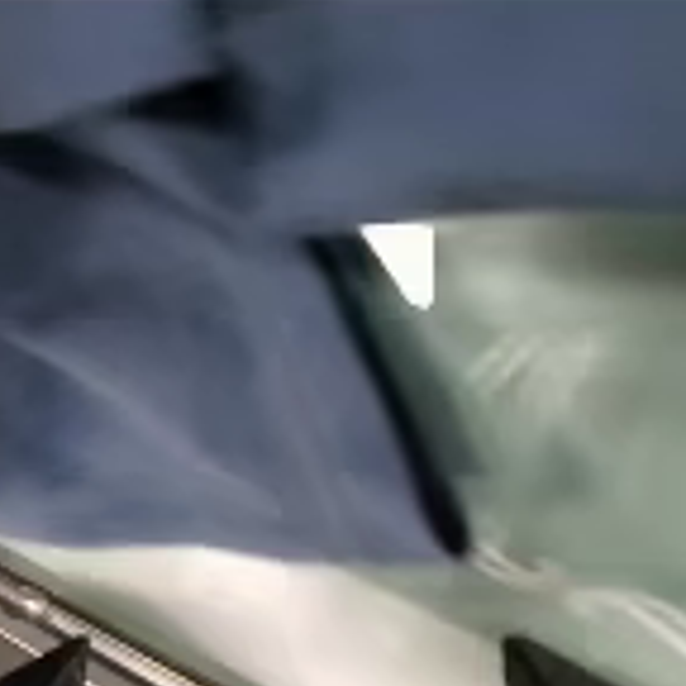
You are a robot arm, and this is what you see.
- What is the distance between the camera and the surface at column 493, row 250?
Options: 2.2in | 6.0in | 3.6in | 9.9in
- 6.0in
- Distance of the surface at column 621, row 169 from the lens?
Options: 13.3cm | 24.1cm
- 13.3cm
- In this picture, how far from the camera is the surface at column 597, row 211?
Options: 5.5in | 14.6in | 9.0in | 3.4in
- 5.5in
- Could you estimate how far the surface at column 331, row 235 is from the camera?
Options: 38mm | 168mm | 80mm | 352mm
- 168mm
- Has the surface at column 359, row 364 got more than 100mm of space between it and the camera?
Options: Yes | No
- Yes
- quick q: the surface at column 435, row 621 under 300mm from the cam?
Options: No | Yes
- Yes
